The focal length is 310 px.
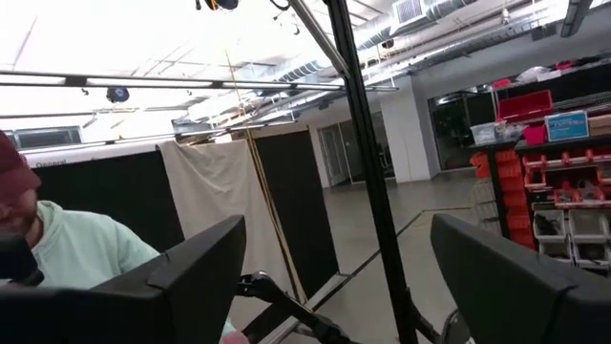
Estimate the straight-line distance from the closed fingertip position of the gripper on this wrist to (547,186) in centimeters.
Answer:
239.8

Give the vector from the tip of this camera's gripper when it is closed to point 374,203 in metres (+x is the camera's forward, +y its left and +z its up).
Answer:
(0.638, -0.155, -0.052)

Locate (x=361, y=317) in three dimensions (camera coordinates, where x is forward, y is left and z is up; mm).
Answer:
(2643, -475, -1243)

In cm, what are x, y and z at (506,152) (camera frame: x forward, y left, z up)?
(232.1, -152.6, 16.5)

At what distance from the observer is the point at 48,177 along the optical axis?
5.425ft

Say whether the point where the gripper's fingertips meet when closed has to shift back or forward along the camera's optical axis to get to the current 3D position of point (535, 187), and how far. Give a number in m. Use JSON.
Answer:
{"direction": "forward", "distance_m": 1.856}

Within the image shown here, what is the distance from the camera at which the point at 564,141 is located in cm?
175.7

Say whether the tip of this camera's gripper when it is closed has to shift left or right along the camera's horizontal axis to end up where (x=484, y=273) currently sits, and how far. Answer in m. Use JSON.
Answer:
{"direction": "right", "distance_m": 0.035}

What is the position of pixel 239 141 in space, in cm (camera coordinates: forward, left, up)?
(270.4, 59.3, 28.3)

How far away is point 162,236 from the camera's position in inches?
80.75

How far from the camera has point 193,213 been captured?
222.7 centimetres

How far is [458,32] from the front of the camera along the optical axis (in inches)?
173.81

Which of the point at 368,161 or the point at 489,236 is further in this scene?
the point at 368,161

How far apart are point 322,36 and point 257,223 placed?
7.331 feet

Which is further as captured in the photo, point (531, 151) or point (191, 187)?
point (191, 187)

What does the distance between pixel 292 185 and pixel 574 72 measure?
3.350m

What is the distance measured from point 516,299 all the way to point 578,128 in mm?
2256

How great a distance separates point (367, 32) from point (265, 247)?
3100mm

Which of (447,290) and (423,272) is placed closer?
(447,290)

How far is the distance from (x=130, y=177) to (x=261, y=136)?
1.261 metres

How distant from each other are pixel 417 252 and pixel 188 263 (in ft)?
12.930

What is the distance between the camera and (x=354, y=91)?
72.1cm

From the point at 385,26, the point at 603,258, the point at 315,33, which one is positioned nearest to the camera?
the point at 315,33

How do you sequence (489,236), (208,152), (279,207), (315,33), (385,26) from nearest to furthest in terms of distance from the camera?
1. (489,236)
2. (315,33)
3. (208,152)
4. (279,207)
5. (385,26)

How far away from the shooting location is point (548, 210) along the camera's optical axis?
1.992 metres

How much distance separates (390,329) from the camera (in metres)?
2.407

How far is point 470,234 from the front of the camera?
8.4 cm
